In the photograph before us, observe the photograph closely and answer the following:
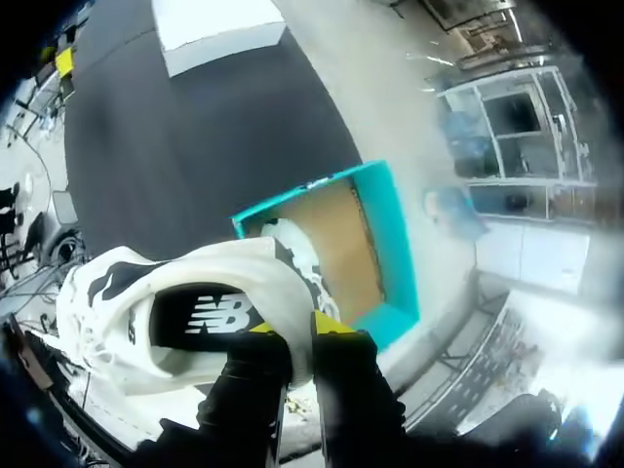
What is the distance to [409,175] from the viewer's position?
156.7 cm

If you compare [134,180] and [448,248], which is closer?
[134,180]

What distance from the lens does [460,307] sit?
7.377 ft

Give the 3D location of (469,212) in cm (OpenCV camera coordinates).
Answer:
(170.1, -25.1, 163.1)

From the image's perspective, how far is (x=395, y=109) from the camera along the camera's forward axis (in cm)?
145.8

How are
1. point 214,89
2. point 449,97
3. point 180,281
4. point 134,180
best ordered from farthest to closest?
point 449,97 > point 214,89 > point 134,180 > point 180,281

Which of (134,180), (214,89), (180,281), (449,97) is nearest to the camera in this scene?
(180,281)

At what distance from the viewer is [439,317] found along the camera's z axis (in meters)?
2.025

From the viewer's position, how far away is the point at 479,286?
2.406m

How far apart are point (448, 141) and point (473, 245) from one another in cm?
144.4

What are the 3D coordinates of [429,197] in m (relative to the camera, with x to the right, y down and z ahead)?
(1.081, -0.339, 1.546)

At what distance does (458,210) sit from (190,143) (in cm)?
212.9

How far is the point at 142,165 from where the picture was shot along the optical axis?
1.042ft

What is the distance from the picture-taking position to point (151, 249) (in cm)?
34.8

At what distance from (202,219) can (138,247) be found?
164 mm

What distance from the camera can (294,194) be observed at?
0.298m

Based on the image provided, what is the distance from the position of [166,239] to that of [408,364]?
8.907 feet

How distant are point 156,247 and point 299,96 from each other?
47.6 cm

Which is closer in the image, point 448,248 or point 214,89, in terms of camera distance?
point 214,89

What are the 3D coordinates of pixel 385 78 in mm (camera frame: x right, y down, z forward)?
(745, -1470, 1394)

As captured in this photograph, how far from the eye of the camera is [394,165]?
150.0 centimetres

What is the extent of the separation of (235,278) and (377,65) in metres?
2.175

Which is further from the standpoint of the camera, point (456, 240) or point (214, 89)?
point (456, 240)
